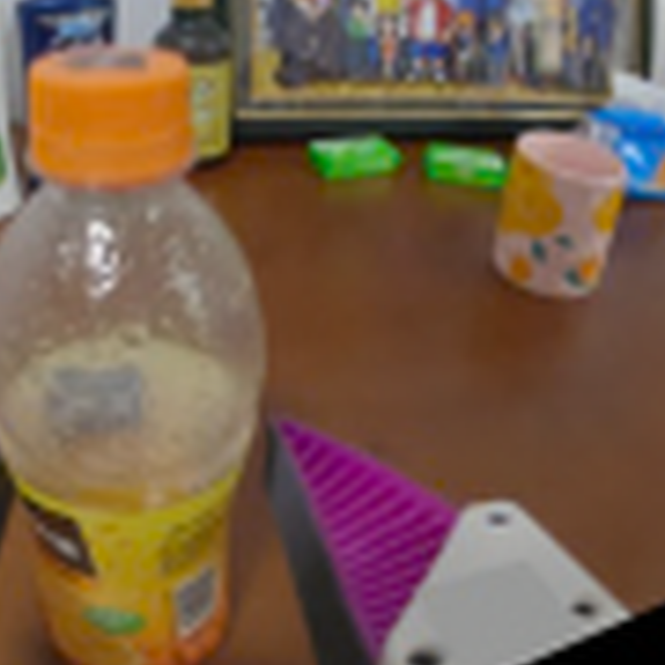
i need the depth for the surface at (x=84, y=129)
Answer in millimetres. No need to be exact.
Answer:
Around 98 mm
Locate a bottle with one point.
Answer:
(x=121, y=417)
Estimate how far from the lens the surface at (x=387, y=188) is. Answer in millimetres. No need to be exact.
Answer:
Around 594 mm
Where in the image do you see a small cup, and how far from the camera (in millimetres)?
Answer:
(x=557, y=217), 432 mm
